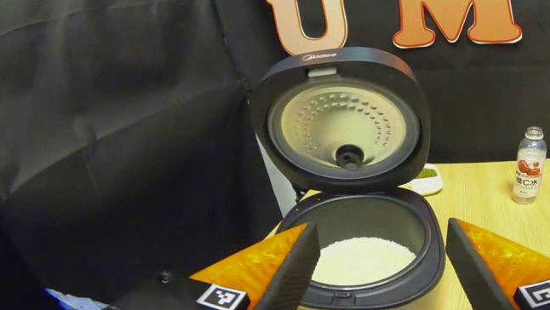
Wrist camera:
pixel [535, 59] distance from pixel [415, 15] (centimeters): 36
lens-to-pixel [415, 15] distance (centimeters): 55
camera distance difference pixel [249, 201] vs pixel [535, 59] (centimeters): 79
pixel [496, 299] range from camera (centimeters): 6
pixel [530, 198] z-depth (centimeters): 39
